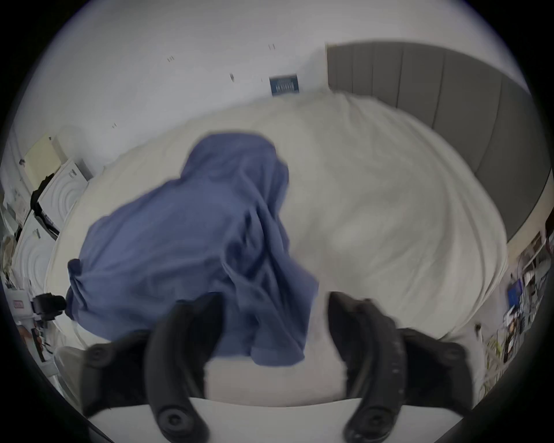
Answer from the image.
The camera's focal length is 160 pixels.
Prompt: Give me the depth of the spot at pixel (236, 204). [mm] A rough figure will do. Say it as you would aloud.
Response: Two hundred fifty-five millimetres

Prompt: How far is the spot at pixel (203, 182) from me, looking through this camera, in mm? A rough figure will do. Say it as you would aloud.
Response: Three hundred five millimetres

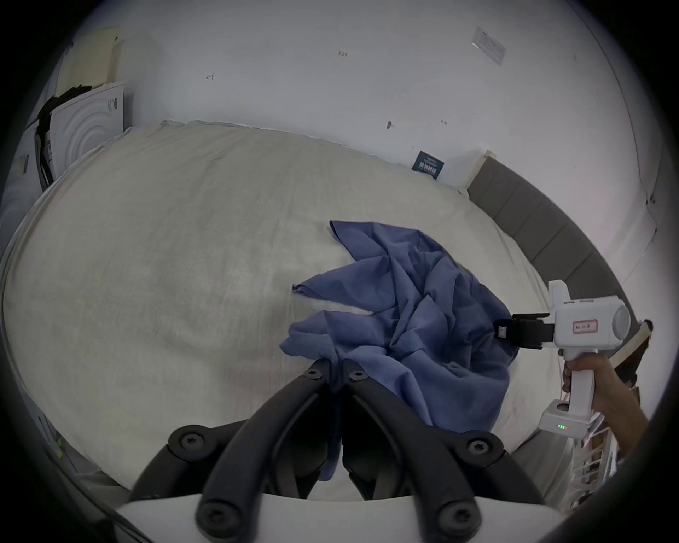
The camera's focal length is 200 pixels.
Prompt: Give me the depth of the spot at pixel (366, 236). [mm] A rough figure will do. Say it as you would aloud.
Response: Three hundred twenty-eight millimetres

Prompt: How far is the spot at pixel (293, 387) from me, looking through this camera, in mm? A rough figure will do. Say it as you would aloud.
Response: Seventy-six millimetres

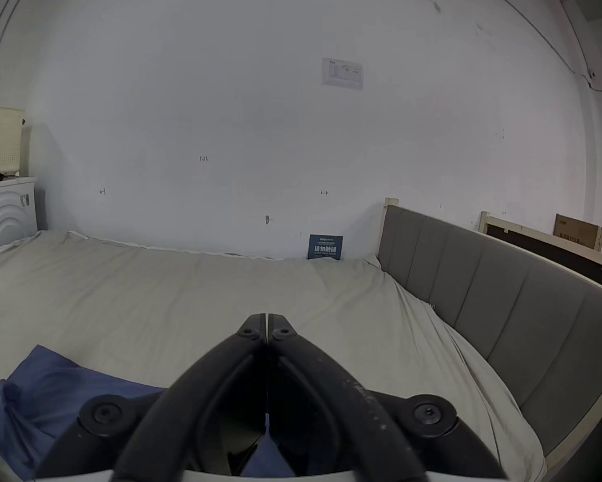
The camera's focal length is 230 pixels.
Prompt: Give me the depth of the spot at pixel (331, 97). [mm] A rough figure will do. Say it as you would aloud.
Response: One thousand six millimetres

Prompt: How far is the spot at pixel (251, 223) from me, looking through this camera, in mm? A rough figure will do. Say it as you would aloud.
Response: One thousand one hundred thirty-five millimetres

